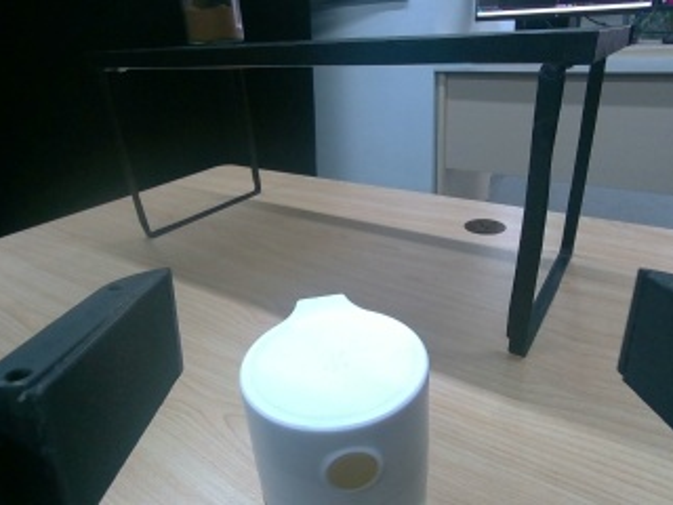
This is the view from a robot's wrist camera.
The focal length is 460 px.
further back: the white container at 335,415 or the surface at 491,255:
the surface at 491,255
the surface at 1,276 to the surface at 205,457 depth separation:
30.4cm
the surface at 215,192 vs the surface at 453,478 closest:
the surface at 453,478
the surface at 507,421 depth estimate:
33.4cm
camera depth of the surface at 186,478:
31.1cm
3D dist the surface at 215,192 to the white container at 335,415:
82.6cm
true distance the surface at 453,478 to the surface at 1,276:
63.3cm
